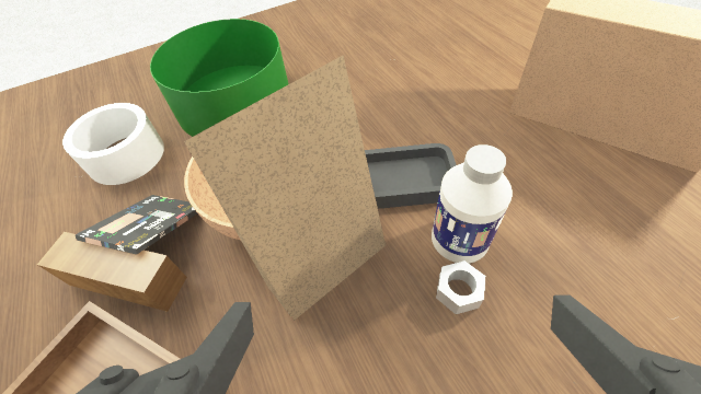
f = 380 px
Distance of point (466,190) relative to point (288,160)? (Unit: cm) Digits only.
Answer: 14
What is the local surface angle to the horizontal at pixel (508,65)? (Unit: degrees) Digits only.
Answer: 0
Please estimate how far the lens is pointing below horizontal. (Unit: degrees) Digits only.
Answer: 53
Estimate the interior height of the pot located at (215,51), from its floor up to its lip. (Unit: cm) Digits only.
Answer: 7
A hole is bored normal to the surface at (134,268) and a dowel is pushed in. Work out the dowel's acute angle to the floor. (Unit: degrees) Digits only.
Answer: 90
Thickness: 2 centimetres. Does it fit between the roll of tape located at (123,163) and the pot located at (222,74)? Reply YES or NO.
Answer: YES
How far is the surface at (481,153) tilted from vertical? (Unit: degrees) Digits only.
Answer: 90
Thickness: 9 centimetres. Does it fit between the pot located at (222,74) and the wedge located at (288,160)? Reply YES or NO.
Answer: YES
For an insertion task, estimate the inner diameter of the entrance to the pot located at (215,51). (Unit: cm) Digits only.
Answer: 16
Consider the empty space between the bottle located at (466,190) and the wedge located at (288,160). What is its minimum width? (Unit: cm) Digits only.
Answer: 5
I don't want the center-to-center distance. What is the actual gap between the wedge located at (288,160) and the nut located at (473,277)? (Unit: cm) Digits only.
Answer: 6
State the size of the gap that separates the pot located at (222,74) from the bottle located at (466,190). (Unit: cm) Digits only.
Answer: 26
